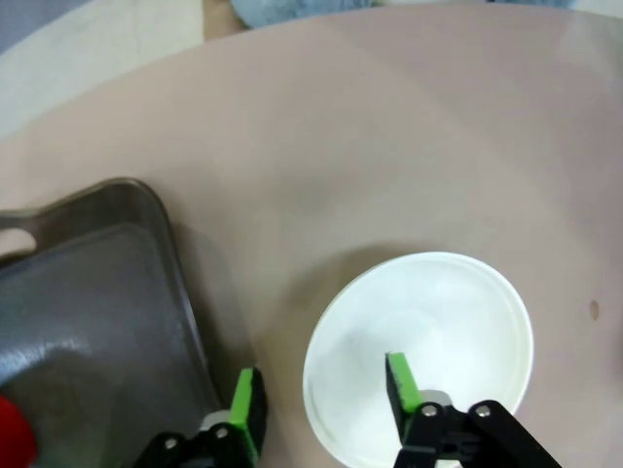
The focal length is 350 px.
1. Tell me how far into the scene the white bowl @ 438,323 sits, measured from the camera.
roughly 0.17 meters
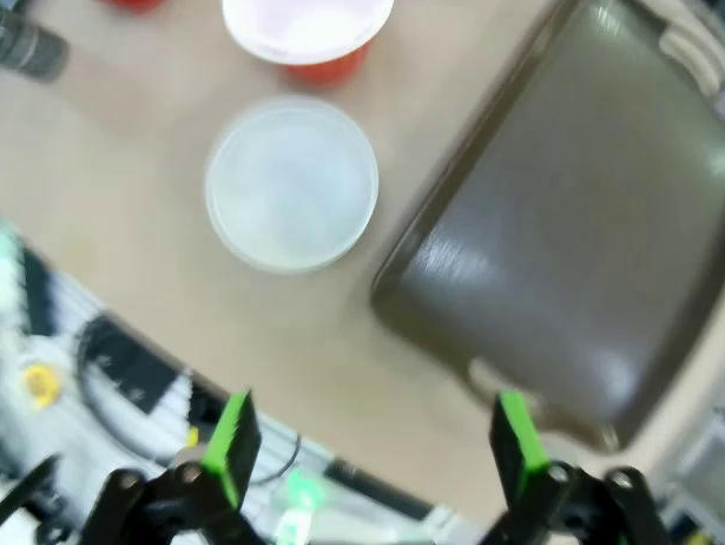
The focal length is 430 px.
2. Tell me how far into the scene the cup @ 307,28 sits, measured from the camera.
roughly 0.20 meters
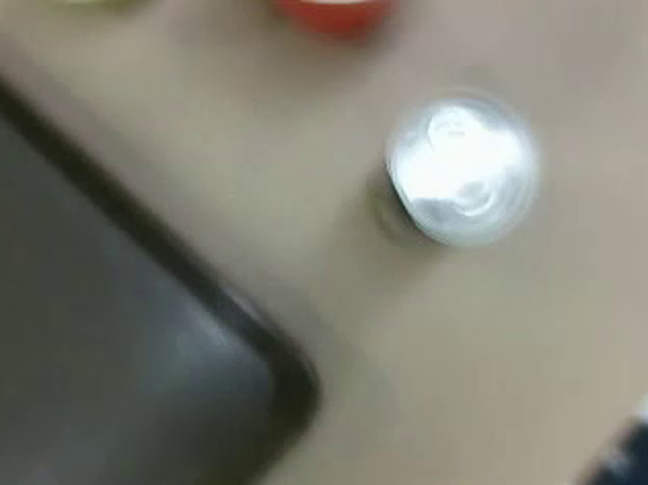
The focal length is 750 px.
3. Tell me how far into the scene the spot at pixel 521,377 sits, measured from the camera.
roughly 0.35 meters
